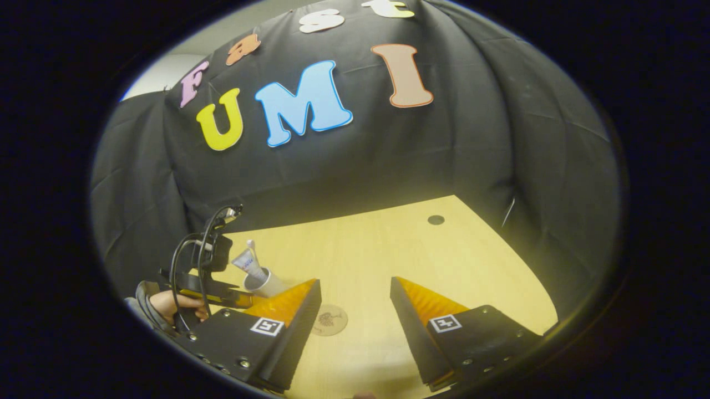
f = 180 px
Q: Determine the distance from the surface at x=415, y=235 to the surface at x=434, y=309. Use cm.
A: 41.8 cm.
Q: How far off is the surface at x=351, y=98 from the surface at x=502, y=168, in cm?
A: 63.4 cm.
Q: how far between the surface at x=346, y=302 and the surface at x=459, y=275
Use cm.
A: 25.2 cm.
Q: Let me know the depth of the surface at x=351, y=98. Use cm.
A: 49.3 cm.
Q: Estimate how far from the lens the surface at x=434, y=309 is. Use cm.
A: 8.5 cm.
